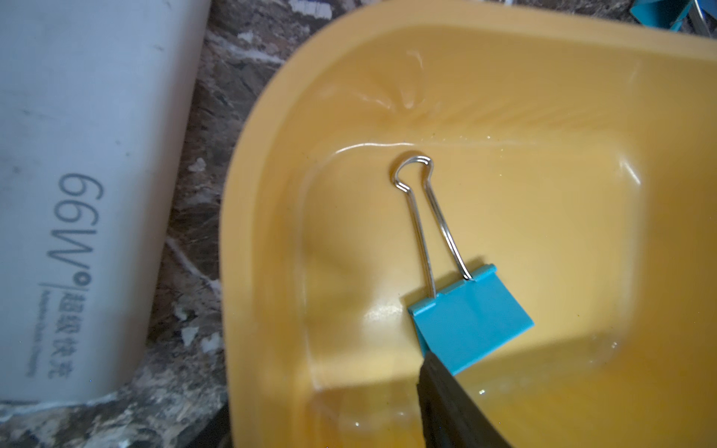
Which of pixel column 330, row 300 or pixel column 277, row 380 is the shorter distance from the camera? Pixel column 277, row 380.
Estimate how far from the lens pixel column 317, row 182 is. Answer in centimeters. 11.3 cm.
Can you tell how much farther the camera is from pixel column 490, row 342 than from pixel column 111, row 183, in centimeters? 5.0 cm.
